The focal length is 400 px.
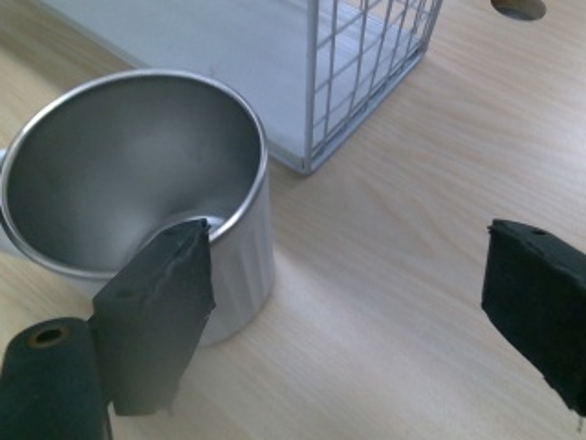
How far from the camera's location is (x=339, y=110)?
26.4 centimetres

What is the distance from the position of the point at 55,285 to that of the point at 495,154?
28.0 centimetres

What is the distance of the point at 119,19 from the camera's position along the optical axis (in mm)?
316

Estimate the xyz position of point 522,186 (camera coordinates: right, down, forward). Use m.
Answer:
(0.149, -0.022, 0.249)

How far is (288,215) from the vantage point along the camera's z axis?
240 millimetres

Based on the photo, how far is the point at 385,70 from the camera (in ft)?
0.94

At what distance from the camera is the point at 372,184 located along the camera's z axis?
25.1 cm

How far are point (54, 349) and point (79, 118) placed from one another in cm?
12.2

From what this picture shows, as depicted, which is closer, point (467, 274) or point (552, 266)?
point (552, 266)

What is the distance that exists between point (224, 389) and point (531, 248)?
6.25 inches

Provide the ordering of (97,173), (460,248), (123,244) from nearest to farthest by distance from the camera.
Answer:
(97,173) < (123,244) < (460,248)

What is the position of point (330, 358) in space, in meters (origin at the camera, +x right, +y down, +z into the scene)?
(0.019, 0.069, 0.198)

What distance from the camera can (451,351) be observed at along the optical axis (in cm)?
19.9

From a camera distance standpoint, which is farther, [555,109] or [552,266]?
[555,109]

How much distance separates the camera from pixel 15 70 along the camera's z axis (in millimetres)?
309

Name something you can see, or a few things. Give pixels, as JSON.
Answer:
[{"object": "wire rack", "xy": [365, 63]}]

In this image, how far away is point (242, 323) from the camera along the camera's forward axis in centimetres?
19.8
